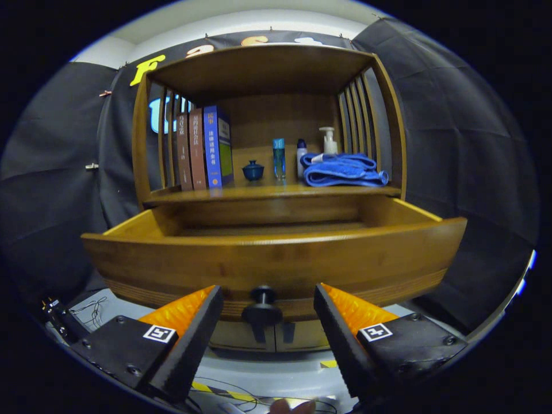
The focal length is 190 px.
The depth of the small blue lidded cup @ (253,170) is 0.545 m.
Taking depth into account, the blue bottle @ (279,158) and the folded blue towel @ (343,171) are 0.245 m apart.
Measured from the camera, the farther of the wooden drawer @ (271,261) and the blue bottle @ (279,158) is the blue bottle.
The distance between the lens and the pump bottle @ (328,141) is 0.540 m.
In the comparison between the countertop shelf @ (271,192) and the spot at pixel (211,224), the closer to the camera is the countertop shelf @ (271,192).
The spot at pixel (319,278) and the folded blue towel @ (343,171) differ in depth, and the closer of them is the spot at pixel (319,278).
Measured from the camera, the spot at pixel (419,146) sits behind the spot at pixel (283,171) by 0.100 m.
From the look of it, the spot at pixel (135,211) is 1.010 m from the camera.
